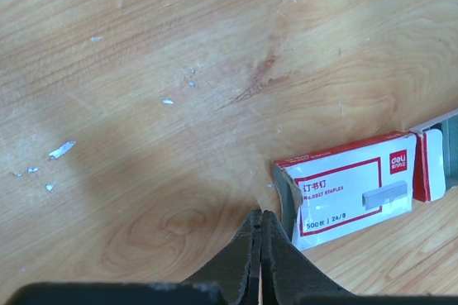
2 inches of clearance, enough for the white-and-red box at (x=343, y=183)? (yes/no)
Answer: Yes.
